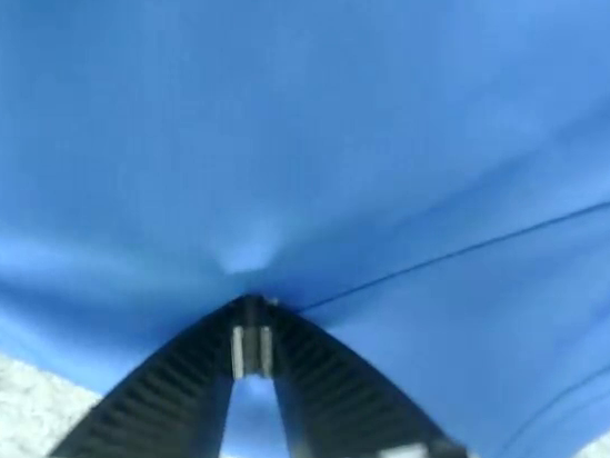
camera to the point at (271, 177) distance pls
A) 119 mm
B) 55 mm
=> A) 119 mm
Can you tell how far the point at (572, 398) is from the camera?
A) 486 mm
B) 156 mm
C) 276 mm
=> B) 156 mm
What's the spatial distance between the point at (572, 398) and the point at (569, 336) (millimeters)?
=> 23 mm.
How far into the scene is the point at (521, 137), counting from the camera?
A) 122 mm
B) 213 mm
=> A) 122 mm
Compute the depth of the point at (9, 33) in camera coordinates.
A) 166 mm
B) 277 mm
C) 100 mm
D) 461 mm
=> C) 100 mm
Work out how far the point at (530, 151) is from the camera's viewpoint.
A) 28 mm
B) 263 mm
C) 124 mm
D) 59 mm
=> C) 124 mm
